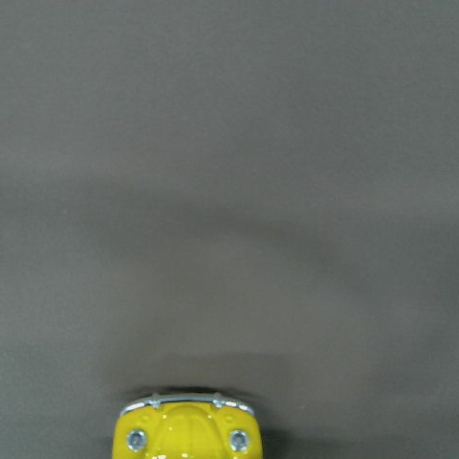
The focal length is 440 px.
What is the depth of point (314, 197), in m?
0.126
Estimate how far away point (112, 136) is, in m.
0.117
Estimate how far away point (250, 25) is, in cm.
10.8
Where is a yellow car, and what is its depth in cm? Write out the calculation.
Location: (185, 435)
Edge pixels: (116, 425), (258, 425)
Size in pixels = 258 - 116 = 142 px
Actual size ≈ 4.5 cm
Depth = focal length × actual size / size in pixels = 440 × 4.5 / 142 = 13.9 cm
